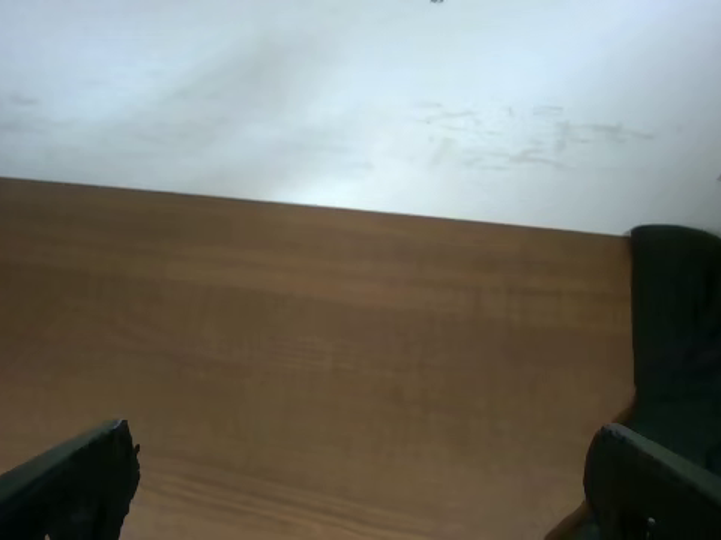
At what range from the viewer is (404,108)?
0.551 m

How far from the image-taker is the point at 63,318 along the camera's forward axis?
0.663m

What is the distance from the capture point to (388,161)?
2.061ft

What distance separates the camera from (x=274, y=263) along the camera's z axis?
688 millimetres

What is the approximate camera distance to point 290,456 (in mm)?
557

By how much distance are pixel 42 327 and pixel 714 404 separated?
84.2cm

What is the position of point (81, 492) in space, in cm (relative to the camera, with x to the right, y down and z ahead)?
(-4.5, 3.6, 7.7)

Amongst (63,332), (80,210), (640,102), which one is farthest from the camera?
(80,210)

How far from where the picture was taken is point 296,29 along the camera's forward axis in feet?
1.596

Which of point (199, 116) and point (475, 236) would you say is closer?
point (199, 116)

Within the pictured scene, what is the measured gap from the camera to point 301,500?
533mm

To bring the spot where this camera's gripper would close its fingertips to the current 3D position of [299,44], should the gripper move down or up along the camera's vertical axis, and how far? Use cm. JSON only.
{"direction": "up", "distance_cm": 26.8}

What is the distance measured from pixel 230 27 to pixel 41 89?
0.990 ft

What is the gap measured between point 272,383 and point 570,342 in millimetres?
373

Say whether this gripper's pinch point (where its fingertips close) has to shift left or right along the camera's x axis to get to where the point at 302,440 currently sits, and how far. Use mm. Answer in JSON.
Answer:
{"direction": "left", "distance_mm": 67}

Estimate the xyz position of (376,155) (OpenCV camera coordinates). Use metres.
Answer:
(0.020, -0.147, 0.624)

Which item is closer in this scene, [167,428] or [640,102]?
[640,102]

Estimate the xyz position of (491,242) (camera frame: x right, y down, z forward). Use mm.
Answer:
(185, -39, 686)

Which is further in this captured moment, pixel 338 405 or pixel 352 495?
pixel 338 405

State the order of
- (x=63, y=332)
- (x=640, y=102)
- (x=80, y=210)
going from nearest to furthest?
(x=640, y=102) < (x=63, y=332) < (x=80, y=210)

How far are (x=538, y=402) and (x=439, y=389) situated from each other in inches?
4.57

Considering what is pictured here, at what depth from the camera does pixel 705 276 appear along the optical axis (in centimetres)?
61.8

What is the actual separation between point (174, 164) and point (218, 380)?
0.322 m

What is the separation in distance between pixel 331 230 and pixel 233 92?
9.15 inches

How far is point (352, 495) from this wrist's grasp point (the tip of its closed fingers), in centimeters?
48.6

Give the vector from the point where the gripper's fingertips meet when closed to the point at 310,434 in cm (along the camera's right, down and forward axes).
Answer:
(-5.8, 15.7, 47.3)

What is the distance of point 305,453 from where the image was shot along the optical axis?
1.829ft
